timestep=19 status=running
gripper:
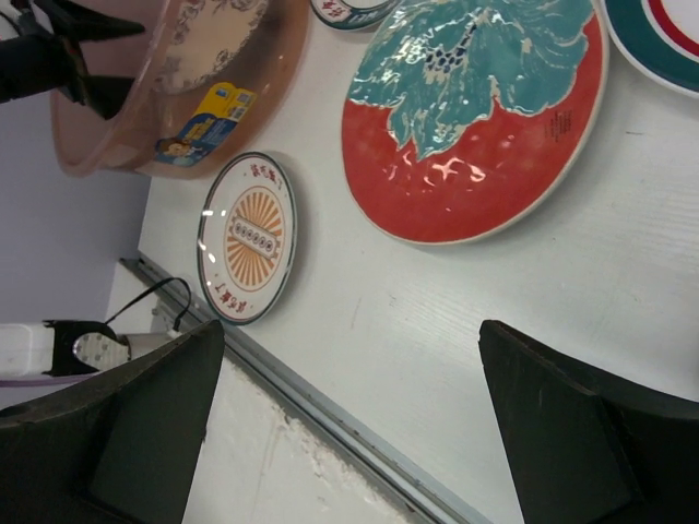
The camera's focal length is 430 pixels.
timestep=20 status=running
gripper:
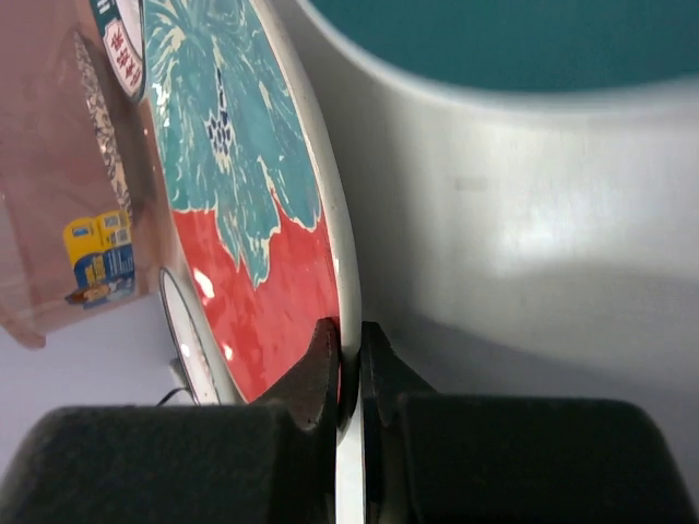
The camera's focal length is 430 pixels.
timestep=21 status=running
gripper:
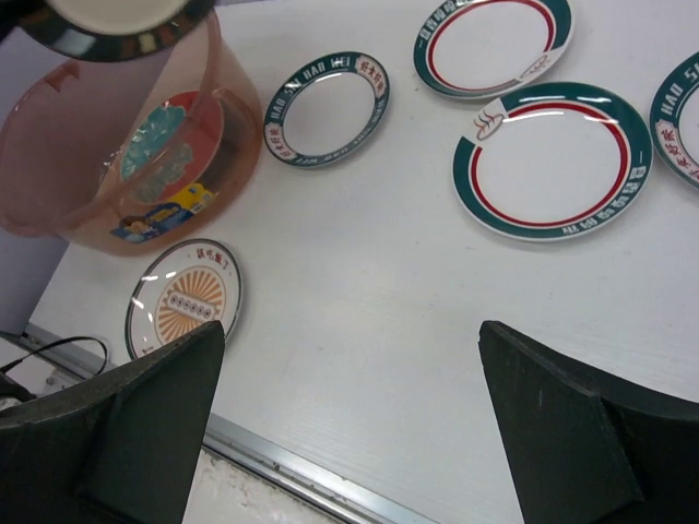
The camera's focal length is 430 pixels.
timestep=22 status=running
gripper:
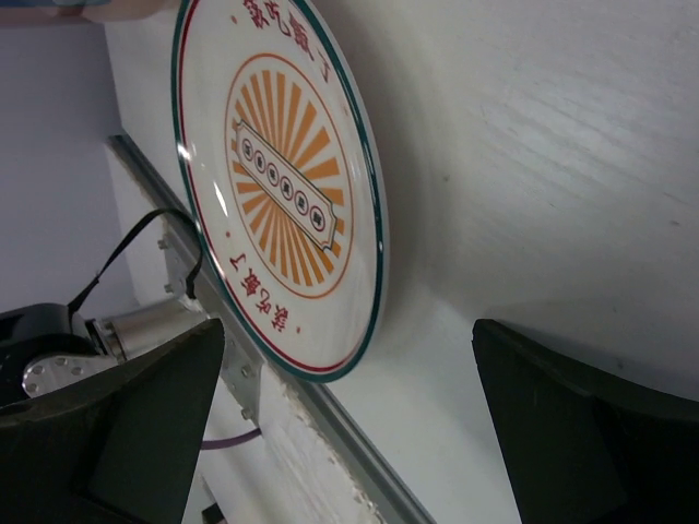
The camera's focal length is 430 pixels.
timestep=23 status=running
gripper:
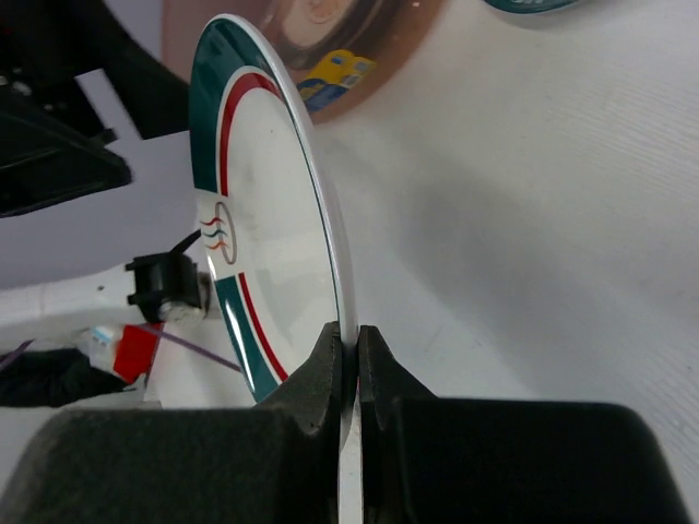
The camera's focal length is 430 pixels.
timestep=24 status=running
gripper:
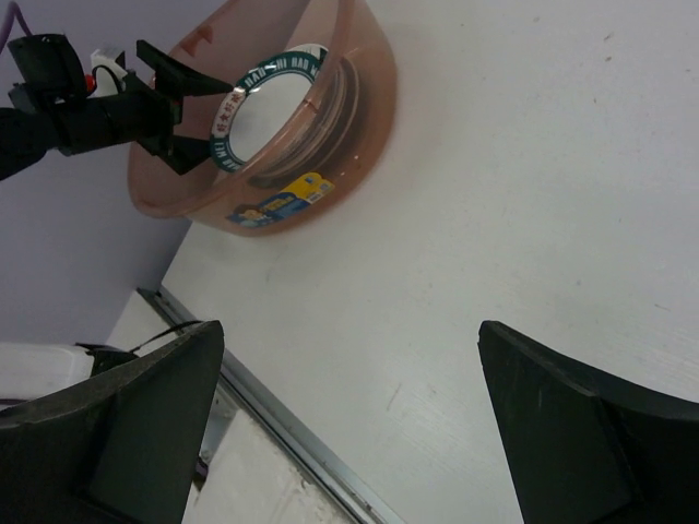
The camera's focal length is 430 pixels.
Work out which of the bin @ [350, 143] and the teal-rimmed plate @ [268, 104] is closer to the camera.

The bin

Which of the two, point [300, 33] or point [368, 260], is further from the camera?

Point [300, 33]

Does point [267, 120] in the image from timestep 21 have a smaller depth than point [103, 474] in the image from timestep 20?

No

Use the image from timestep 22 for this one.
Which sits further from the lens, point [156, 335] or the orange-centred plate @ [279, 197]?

Point [156, 335]

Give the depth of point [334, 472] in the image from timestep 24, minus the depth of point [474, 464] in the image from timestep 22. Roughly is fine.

11 in

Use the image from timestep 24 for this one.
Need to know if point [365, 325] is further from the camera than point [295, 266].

No

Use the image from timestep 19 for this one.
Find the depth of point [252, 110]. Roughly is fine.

18 in

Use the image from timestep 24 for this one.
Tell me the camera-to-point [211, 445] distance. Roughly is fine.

22 in

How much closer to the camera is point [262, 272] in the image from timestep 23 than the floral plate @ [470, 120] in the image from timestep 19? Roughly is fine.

3 in

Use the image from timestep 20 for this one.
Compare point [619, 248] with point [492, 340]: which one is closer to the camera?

Point [619, 248]

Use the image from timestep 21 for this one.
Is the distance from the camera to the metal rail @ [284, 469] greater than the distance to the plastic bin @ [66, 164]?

No

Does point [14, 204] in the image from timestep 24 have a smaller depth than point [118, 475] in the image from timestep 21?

No

